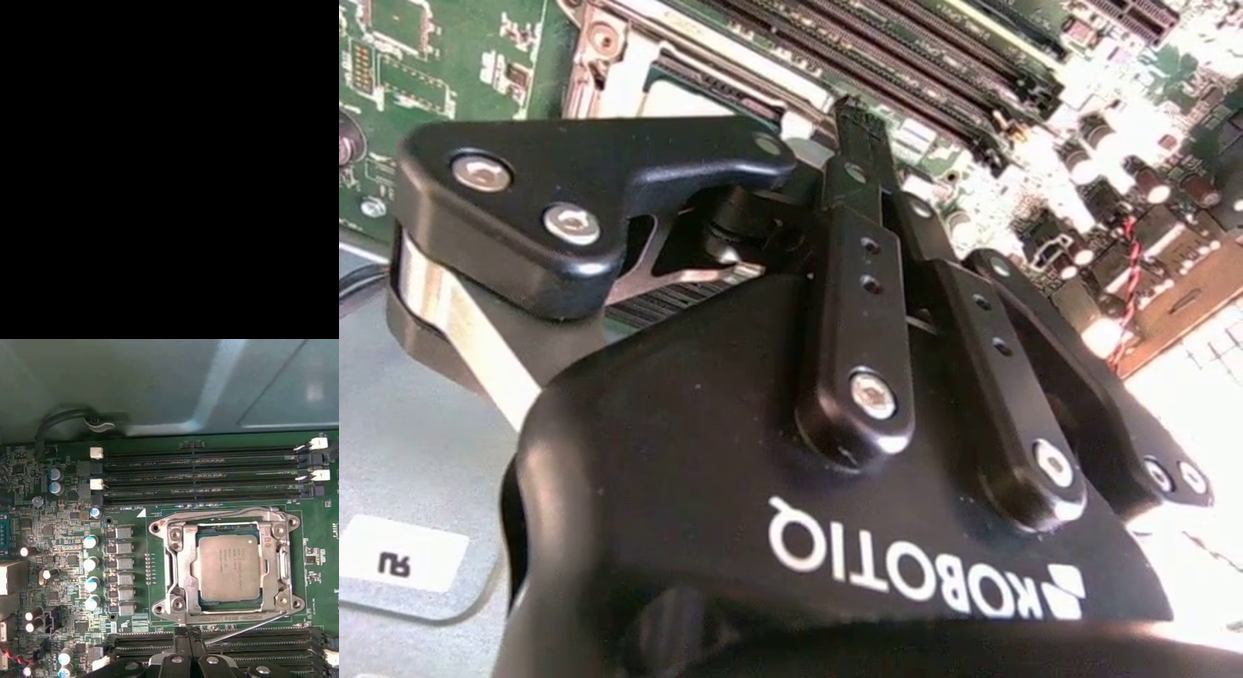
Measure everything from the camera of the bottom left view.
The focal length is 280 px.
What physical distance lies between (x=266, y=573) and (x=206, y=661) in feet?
0.336

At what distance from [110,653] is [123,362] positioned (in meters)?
0.167

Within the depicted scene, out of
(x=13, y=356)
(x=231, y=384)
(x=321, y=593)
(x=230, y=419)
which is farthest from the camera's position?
(x=321, y=593)

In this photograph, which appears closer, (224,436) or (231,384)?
(231,384)

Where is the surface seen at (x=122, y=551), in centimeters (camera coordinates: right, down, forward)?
(-3.1, 2.8, 18.5)

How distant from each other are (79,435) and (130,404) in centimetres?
5.1

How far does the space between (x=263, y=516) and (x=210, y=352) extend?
0.117 m

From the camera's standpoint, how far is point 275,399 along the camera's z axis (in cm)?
15.1

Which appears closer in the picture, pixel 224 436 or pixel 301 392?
pixel 301 392

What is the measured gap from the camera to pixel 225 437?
197 millimetres

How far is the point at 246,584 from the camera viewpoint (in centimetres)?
18.6

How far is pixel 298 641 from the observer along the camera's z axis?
0.191 metres

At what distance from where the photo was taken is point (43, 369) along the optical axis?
11.2 centimetres

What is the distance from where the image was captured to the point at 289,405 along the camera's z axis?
0.529 ft

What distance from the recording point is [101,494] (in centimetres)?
18.7

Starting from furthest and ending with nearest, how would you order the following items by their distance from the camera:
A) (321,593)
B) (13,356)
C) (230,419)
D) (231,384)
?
(321,593) > (230,419) > (231,384) > (13,356)

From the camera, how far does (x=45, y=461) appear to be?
192mm

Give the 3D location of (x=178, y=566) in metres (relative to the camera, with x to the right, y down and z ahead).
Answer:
(0.006, 0.039, 0.188)

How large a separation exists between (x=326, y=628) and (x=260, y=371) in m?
0.173

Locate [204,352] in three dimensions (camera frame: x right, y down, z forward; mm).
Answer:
(13, -60, 110)

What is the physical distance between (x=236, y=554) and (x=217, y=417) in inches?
3.45

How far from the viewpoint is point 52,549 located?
0.190 m

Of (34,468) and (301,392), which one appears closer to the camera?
(301,392)
